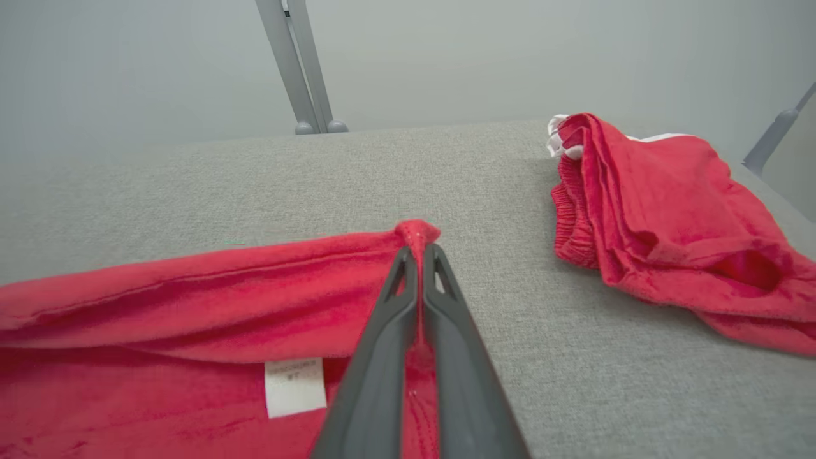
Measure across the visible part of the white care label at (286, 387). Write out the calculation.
Real size ~ 2.8 cm
Edge pixels: (265, 390), (324, 383)
Size in the image = sqrt((324 - 265)**2 + (390 - 383)**2) = 59 px
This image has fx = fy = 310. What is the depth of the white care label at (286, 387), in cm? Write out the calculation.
Depth = focal length * real size / size in the image = 310 * 2.8 / 59 = 14.7 cm
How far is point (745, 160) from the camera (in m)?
0.70
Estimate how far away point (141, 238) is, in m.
0.24
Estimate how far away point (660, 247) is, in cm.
14.7
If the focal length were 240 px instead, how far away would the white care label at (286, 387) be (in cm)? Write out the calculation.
Depth = focal length * real size / size in the image = 240 * 2.8 / 59 = 11.4 cm
